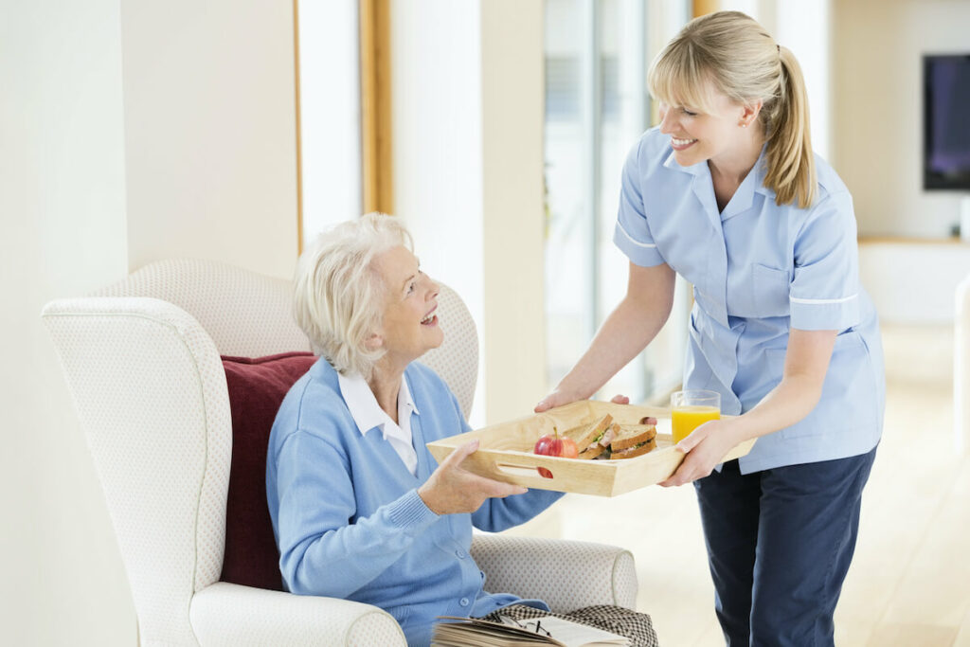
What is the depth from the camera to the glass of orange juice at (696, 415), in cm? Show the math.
Edge pixels: (676, 391), (676, 443)
Real size across the view ≈ 8.7 cm
Size in the image = 443 - 391 = 52 px
Focal length ≈ 2520 px
Depth = focal length * real size / size in the image = 2520 * 8.7 / 52 = 421.6 cm
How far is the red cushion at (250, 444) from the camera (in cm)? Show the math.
Edge pixels: (274, 354), (271, 590)
Real size across the view ≈ 38.8 cm
Size in the image = sqrt((274 - 271)^2 + (590 - 354)^2) = 236 px
Depth = focal length * real size / size in the image = 2520 * 38.8 / 236 = 414.3 cm
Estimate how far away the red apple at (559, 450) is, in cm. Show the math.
Edge pixels: (537, 472), (574, 440)
Real size across the view ≈ 7.8 cm
Size in the image = sqrt((574 - 537)^2 + (472 - 440)^2) = 49 px
Depth = focal length * real size / size in the image = 2520 * 7.8 / 49 = 401.1 cm
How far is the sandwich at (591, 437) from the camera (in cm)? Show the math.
Edge pixels: (572, 441), (612, 417)
Real size across the view ≈ 7.7 cm
Size in the image = sqrt((612 - 572)^2 + (441 - 417)^2) = 47 px
Depth = focal length * real size / size in the image = 2520 * 7.7 / 47 = 412.9 cm
